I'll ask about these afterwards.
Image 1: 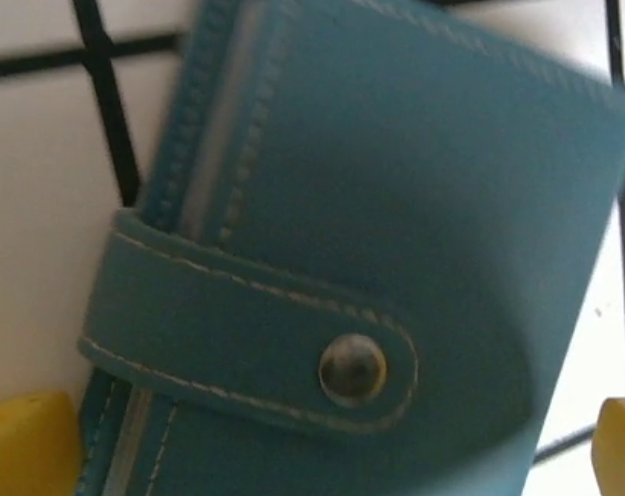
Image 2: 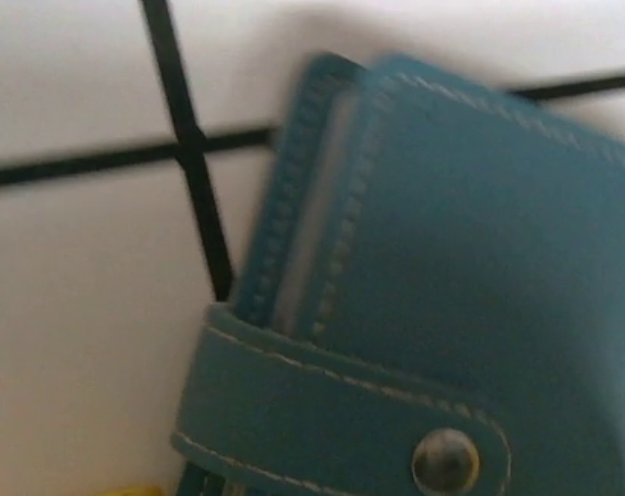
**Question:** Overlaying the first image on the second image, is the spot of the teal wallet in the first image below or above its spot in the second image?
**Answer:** above

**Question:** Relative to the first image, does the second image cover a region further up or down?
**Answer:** up

